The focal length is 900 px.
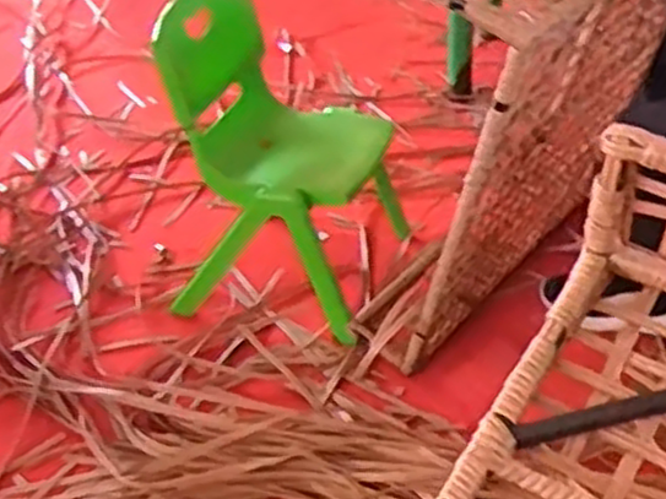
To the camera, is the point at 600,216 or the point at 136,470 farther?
the point at 136,470

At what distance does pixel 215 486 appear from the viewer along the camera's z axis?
3.910 feet

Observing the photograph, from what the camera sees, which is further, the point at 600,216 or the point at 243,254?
the point at 243,254

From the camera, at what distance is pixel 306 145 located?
1.49 meters

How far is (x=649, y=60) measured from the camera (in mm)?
1484

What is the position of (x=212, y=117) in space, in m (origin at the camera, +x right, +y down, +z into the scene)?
(-0.193, -0.214, 1.459)

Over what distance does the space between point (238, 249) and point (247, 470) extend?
375 mm

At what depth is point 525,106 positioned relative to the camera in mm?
1098

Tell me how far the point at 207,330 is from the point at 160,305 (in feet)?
0.35

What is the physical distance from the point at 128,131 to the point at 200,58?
522mm

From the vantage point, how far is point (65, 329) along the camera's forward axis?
1.43 meters

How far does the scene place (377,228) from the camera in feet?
5.67

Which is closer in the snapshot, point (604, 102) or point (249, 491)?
point (249, 491)

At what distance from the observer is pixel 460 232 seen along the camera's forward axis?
1.19m

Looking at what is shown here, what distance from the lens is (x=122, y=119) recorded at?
1.92m

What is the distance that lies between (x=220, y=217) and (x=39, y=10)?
0.90 meters

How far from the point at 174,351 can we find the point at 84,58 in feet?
3.16

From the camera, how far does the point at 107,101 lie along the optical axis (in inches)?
78.08

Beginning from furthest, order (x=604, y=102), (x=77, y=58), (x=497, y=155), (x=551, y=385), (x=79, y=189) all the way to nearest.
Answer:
(x=77, y=58)
(x=79, y=189)
(x=604, y=102)
(x=497, y=155)
(x=551, y=385)

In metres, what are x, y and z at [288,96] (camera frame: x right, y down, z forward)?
(-0.099, -0.345, 2.027)

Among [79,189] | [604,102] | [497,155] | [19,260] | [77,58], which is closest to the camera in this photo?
[497,155]

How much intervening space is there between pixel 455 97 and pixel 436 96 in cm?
4.7

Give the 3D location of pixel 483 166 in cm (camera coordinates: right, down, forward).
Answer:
(18.9, -10.4, 111.5)
